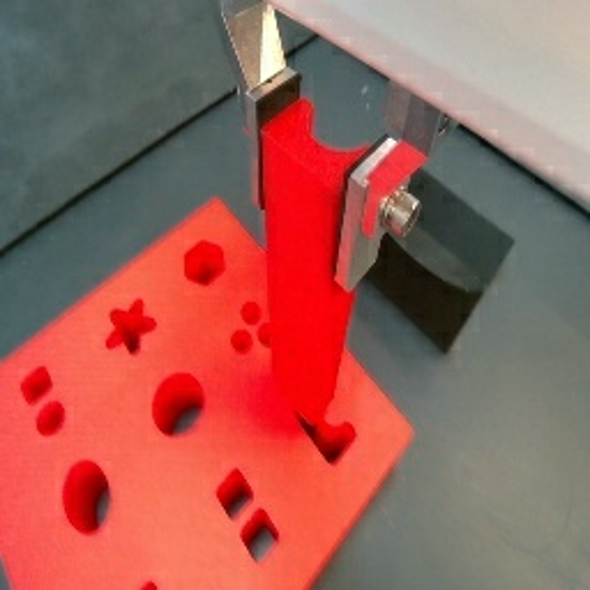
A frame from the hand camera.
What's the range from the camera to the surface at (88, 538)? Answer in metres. 0.211
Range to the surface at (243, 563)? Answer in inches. 8.2
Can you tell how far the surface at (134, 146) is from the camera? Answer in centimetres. 42.5
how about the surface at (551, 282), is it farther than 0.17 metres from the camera Yes
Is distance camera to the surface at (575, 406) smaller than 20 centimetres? No
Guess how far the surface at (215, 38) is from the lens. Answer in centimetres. 46.7
